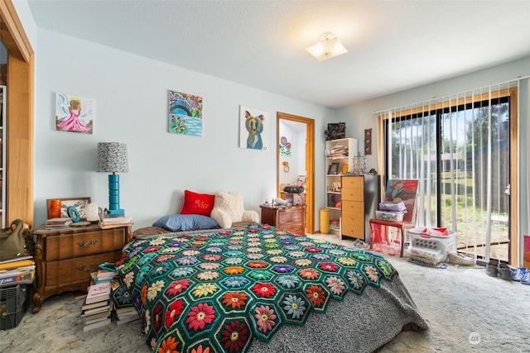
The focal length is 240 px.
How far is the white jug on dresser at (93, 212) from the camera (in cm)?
234.6
